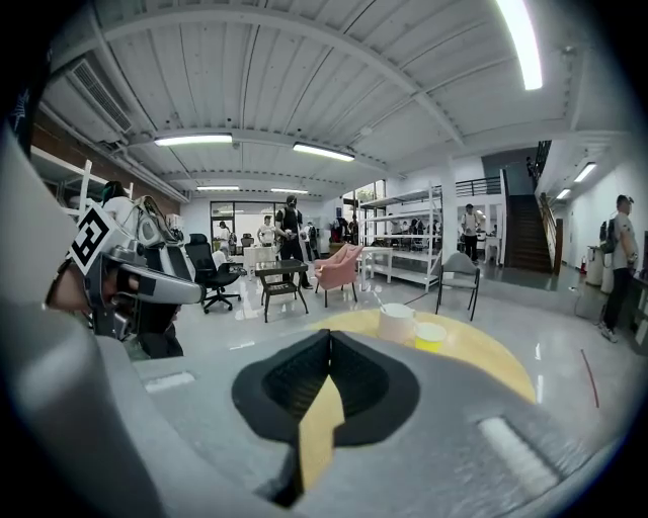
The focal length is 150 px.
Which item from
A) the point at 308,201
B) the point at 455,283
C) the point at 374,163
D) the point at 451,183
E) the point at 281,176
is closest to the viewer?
the point at 455,283

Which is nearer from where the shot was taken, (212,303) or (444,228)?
(212,303)

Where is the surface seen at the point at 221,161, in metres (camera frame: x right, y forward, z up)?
(-2.596, 2.965, 2.325)

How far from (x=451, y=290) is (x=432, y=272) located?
1.946ft

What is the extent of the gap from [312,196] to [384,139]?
3.236m

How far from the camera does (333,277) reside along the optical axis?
2.209 metres

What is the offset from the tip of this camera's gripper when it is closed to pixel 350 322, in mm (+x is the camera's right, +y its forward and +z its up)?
(89, 399, -178)

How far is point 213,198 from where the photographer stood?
458.6 cm

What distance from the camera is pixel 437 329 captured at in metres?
0.287

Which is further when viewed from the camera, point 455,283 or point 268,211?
point 268,211

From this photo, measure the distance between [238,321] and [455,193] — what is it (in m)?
4.215

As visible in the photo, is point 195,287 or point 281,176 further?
point 281,176

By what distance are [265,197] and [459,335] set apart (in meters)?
6.060

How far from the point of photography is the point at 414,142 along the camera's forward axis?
2.476 m

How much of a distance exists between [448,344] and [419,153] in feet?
13.167

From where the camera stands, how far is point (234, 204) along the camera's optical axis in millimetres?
4891

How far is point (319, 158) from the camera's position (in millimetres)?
3392

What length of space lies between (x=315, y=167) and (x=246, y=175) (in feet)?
6.596

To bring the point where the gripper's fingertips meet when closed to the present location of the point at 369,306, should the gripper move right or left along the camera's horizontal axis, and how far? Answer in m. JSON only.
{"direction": "right", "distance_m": 0.630}

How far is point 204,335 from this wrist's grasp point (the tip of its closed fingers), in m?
2.097

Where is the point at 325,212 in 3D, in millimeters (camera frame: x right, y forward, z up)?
(-63, 5570, 1605)

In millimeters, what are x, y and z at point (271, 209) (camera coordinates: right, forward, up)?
(-2061, 5399, 1722)

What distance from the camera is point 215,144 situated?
225.4 centimetres

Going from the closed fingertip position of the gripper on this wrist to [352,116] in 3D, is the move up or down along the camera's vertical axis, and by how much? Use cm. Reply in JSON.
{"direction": "up", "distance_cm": 230.9}

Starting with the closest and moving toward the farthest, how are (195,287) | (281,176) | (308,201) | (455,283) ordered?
(195,287) < (455,283) < (281,176) < (308,201)

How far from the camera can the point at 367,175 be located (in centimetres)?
439.5

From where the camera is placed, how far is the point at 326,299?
223.6 cm
